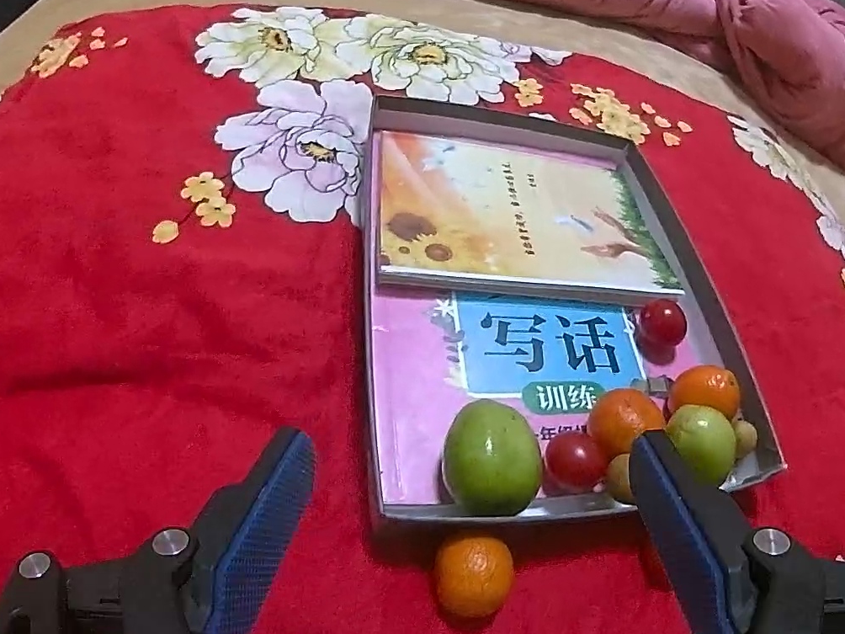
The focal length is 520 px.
If a divider were set up midway between the smaller green apple at (699, 431) and the orange at (475, 572), which compartment would the orange at (475, 572) end up in, from the camera's view: left or right?
Answer: Left
If you extend the line from the smaller green apple at (699, 431) through the large green apple at (489, 461) beyond the large green apple at (489, 461), does it keep heading right or left horizontally?
Answer: Left
In image coordinates where y increases downward, which object has the bigger y value: the orange at (475, 572) or the smaller green apple at (699, 431)?
Answer: The orange
If the robot collected items in top-down order as shown in the photo, which of the large green apple at (489, 461) or the orange at (475, 572) would be collected later?
Answer: The orange
